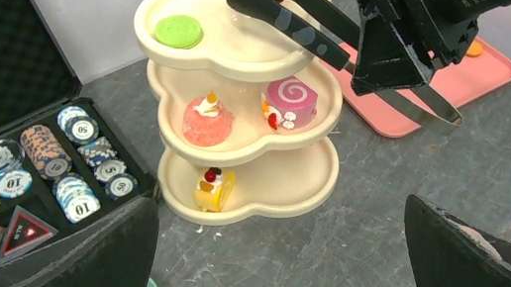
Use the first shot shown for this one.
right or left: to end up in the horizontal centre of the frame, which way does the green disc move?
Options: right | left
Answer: right
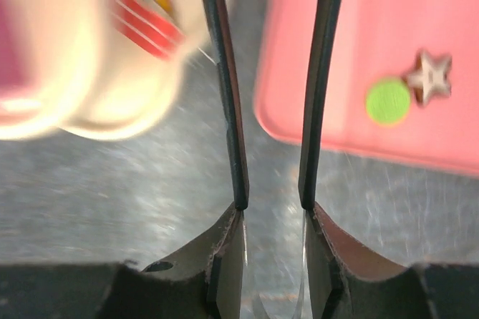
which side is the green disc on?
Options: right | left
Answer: right
